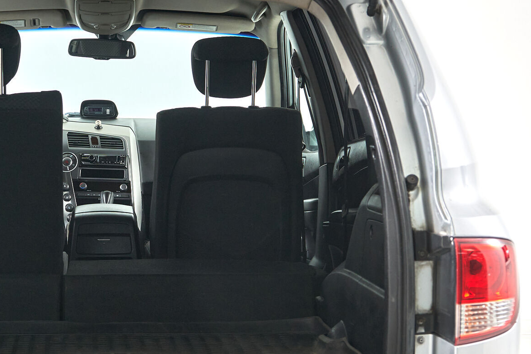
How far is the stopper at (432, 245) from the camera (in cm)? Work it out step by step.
Edges: (413, 245), (452, 245)
Real size ~ 6.7 cm
Size in pixels = 452 - 413 = 39 px
Focal length ~ 1210 px
Depth = focal length * real size / size in pixels = 1210 * 6.7 / 39 = 207.9 cm
